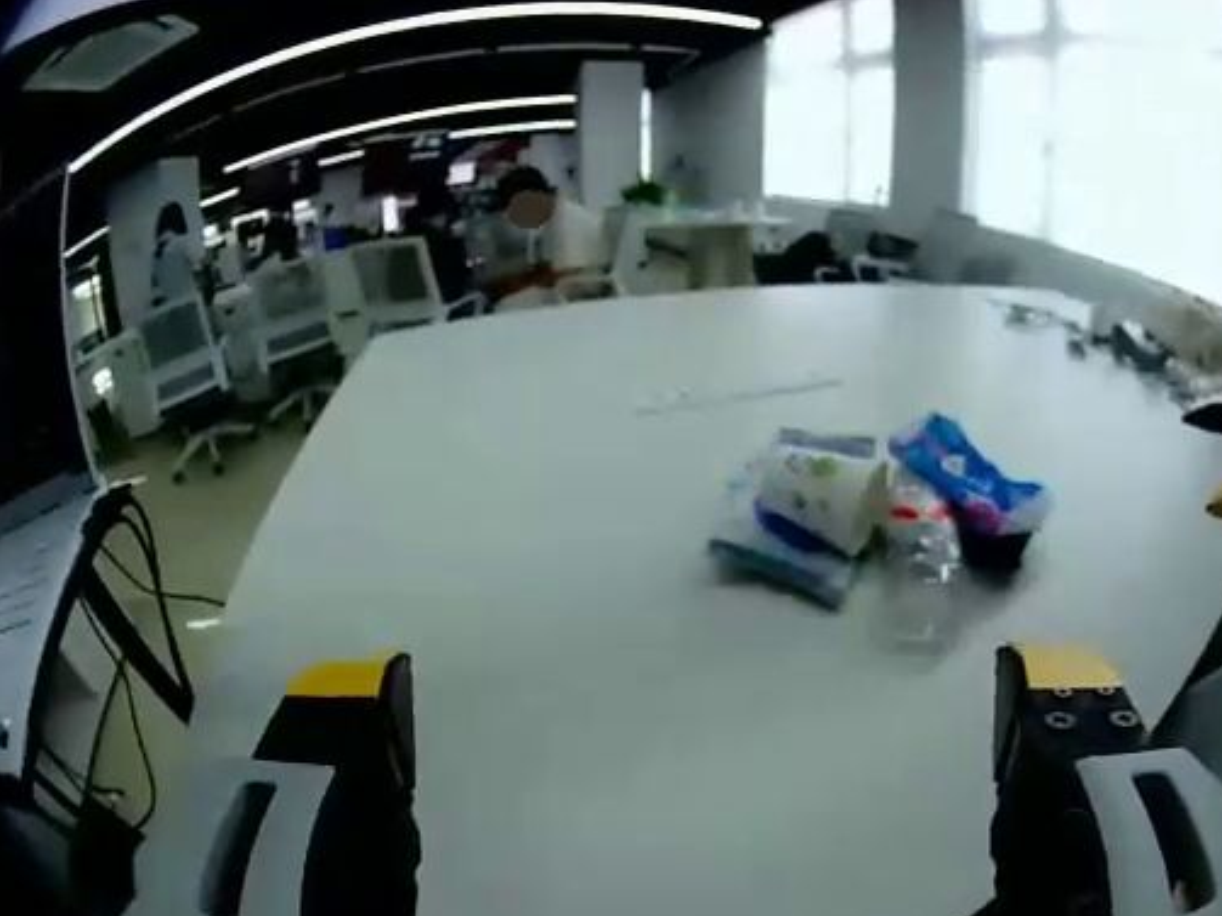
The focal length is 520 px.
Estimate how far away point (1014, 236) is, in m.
2.23
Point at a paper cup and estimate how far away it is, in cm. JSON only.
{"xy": [827, 494], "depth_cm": 35.6}
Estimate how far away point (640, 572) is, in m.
0.37
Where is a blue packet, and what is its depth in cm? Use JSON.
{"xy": [994, 506], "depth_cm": 33.0}
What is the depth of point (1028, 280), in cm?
221.4
